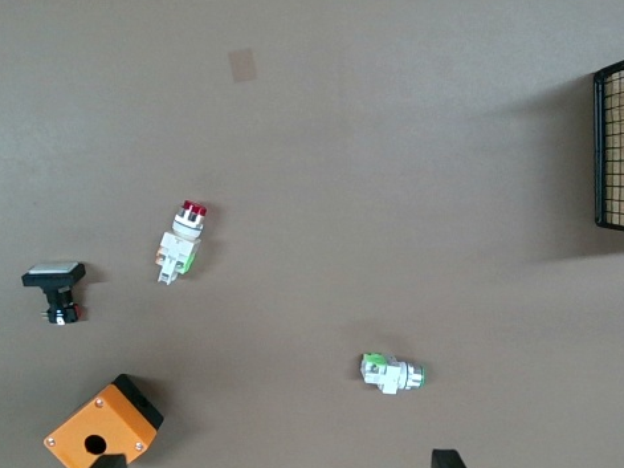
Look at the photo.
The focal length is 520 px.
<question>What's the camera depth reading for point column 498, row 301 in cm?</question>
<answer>about 54.3 cm</answer>
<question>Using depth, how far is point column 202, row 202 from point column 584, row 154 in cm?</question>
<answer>about 39.4 cm</answer>
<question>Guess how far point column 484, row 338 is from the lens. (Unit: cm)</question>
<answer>about 54.7 cm</answer>
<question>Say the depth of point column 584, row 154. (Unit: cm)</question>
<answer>about 52.7 cm</answer>
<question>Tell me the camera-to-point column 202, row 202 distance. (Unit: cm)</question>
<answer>about 52.7 cm</answer>
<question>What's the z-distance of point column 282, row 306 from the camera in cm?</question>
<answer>about 54.0 cm</answer>
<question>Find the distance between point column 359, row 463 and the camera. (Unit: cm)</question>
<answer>about 56.0 cm</answer>
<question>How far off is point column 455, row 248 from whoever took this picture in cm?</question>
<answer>about 53.6 cm</answer>
